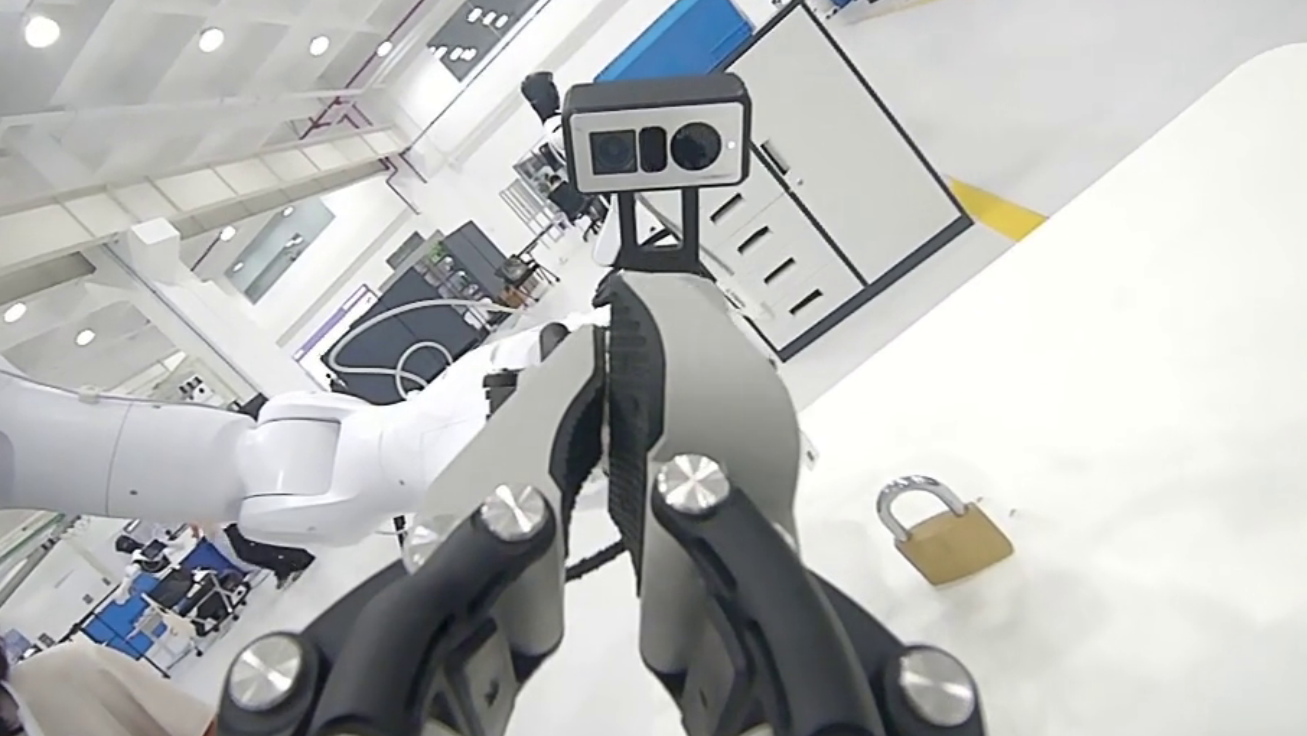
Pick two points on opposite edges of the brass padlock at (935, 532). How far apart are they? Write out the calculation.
True size ≈ 4.2 cm
Opposite edges: (908, 560), (966, 502)
Apparent size = √((966 − 908)² + (560 − 502)²) = 82 px
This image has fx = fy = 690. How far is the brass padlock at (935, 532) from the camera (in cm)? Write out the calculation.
Distance from the camera = focal length × true size ÷ apparent size = 690 × 4.2 ÷ 82 = 35.3 cm
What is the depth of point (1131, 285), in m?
0.40
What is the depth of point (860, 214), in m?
2.36
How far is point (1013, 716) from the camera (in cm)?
27.1
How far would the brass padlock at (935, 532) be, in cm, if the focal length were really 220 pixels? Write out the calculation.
Distance from the camera = focal length × true size ÷ apparent size = 220 × 4.2 ÷ 82 = 11.3 cm
